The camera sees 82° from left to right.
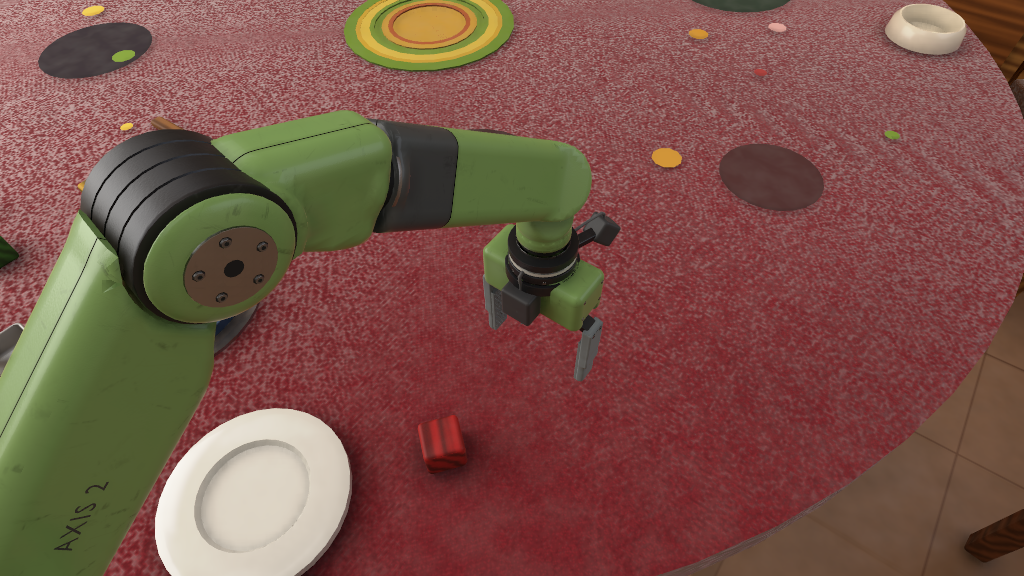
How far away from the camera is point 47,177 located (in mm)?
1075

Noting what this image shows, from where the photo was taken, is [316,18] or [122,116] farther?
[316,18]

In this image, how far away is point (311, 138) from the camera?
10.94 inches

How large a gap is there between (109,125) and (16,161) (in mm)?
168

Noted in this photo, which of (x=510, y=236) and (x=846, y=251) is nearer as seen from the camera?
(x=510, y=236)

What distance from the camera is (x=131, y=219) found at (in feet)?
0.750

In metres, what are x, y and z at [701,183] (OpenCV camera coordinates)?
(0.335, -0.185, 1.044)

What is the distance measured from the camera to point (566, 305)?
52.8 cm

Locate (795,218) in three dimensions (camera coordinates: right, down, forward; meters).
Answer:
(0.475, -0.116, 0.988)

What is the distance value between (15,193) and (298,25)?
2.258 feet

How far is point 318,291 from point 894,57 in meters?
1.297

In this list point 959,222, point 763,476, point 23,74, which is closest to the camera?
point 763,476

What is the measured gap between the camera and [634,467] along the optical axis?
0.727m

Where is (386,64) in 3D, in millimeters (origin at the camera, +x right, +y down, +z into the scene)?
(-273, -486, 1283)

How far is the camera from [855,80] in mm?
1235

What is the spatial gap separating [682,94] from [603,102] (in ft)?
0.545

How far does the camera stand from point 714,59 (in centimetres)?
129.1

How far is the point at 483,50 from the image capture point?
51.66 inches

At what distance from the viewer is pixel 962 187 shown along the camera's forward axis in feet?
3.379

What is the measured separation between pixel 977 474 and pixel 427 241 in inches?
60.34

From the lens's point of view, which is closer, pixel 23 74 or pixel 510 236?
pixel 510 236

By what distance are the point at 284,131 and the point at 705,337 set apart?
69.9cm

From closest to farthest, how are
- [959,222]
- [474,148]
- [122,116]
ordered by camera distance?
[474,148], [959,222], [122,116]
